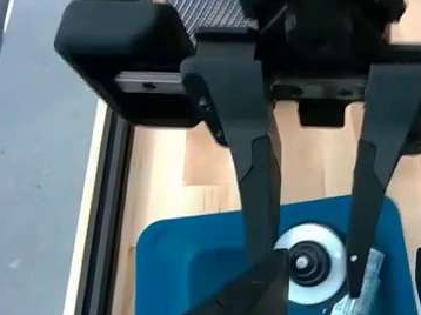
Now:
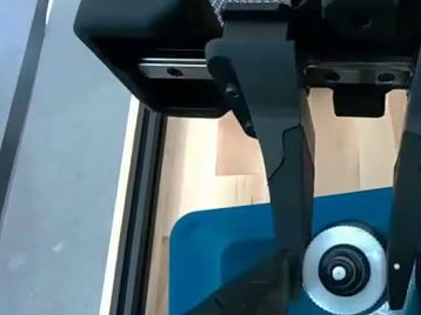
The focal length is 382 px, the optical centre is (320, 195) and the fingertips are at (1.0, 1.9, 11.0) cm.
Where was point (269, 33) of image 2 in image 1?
[239, 53]
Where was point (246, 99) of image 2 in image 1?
[217, 111]
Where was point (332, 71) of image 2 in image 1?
[296, 87]
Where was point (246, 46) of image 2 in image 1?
[218, 64]
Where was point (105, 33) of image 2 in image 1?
[85, 50]
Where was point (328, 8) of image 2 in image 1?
[291, 33]
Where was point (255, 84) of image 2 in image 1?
[226, 98]
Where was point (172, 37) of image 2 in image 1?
[147, 54]
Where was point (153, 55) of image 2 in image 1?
[129, 72]
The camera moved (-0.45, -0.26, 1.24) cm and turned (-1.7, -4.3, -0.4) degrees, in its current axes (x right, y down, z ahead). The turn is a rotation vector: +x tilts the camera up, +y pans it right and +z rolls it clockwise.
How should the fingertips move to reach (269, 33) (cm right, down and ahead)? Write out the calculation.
In image 1: (239, 53)
Lens distortion: small
With the camera's turn undone = (239, 53) rotated by (1.7, 4.3, 0.4) degrees = (269, 41)
Shift in y = 41 − 33 = 8 px, too small to triangulate
Depth by eye ≈ 12.5 cm
Right of the camera = (x − centre x) × depth / focal length = (269 − 320) × 12.5 / 382 = -1.7 cm
Down from the camera = (y − centre y) × depth / focal length = (33 − 195) × 12.5 / 382 = -5.3 cm
Offset = (right, down, depth) − fingertips = (-1.7, -5.3, 12.5) − (1.0, 1.9, 11.0) = (-2.7, -7.2, 1.5) cm
Would closing now pinch that exact spot? no
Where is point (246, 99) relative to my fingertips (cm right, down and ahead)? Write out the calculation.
In image 1: (217, 111)
Lens distortion: small
With the camera's turn undone = (217, 111) rotated by (1.7, 4.3, 0.4) degrees = (247, 100)
Shift in x = 247 − 246 = 1 px, too small to triangulate
Depth by eye ≈ 12.4 cm
Right of the camera = (x − centre x) × depth / focal length = (246 − 320) × 12.4 / 382 = -2.4 cm
Down from the camera = (y − centre y) × depth / focal length = (99 − 195) × 12.4 / 382 = -3.1 cm
Offset = (right, down, depth) − fingertips = (-2.4, -3.1, 12.4) − (1.0, 1.9, 11.0) = (-3.4, -5.0, 1.4) cm
Would closing now pinch that exact spot? no
